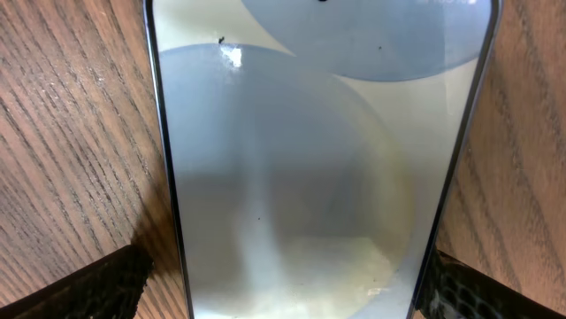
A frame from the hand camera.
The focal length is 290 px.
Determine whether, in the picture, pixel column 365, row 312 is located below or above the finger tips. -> Below.
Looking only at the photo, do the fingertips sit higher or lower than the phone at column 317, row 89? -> Lower.
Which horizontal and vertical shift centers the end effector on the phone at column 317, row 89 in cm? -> 0.9 cm to the right and 5.6 cm up.
